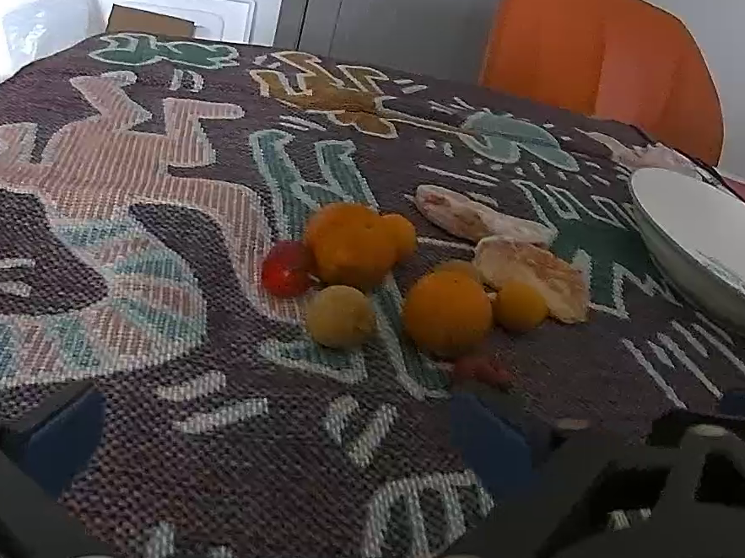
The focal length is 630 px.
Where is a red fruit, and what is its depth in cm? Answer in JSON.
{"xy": [285, 273], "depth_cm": 26.9}
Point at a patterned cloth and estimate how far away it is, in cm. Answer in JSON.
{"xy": [93, 223], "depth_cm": 29.0}
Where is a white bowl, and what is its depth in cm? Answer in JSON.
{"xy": [716, 246], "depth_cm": 41.2}
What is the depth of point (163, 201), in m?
0.312
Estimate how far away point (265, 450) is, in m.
0.201
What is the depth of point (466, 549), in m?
0.063
